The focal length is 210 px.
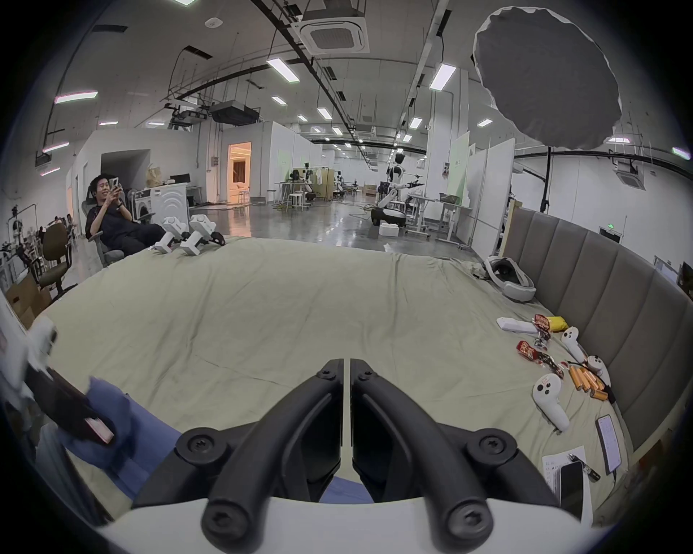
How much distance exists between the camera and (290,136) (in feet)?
20.019

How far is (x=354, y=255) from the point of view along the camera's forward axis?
2.888 feet

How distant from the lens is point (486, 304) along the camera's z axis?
569 millimetres

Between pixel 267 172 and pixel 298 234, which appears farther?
pixel 267 172

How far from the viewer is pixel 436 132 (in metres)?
4.442

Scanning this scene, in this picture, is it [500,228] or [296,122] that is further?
[296,122]

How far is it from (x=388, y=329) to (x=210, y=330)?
39.5cm

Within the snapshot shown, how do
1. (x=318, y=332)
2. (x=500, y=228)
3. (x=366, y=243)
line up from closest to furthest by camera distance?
1. (x=318, y=332)
2. (x=500, y=228)
3. (x=366, y=243)

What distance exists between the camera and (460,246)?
125.33 inches

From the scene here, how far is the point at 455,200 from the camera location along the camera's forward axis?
316.0 cm

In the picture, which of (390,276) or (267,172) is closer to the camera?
(390,276)

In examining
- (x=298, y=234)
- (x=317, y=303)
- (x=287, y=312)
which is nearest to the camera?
(x=287, y=312)

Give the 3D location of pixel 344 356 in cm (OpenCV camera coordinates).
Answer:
(-0.4, 14.6, 36.5)

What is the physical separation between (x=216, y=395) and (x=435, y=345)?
0.428 metres

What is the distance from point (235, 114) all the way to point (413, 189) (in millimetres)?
5893

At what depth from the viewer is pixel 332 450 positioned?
0.076m

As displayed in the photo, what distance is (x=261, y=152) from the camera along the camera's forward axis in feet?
18.632

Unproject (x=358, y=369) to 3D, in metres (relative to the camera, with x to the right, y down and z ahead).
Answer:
(0.006, 0.044, 0.092)

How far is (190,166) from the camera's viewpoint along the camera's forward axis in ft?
16.517

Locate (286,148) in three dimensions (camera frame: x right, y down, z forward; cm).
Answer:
(-214.2, -458.3, 614.7)

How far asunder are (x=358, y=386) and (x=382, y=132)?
26.673ft

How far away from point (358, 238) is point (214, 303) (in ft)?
9.413

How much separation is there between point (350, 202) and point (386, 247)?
4002 millimetres
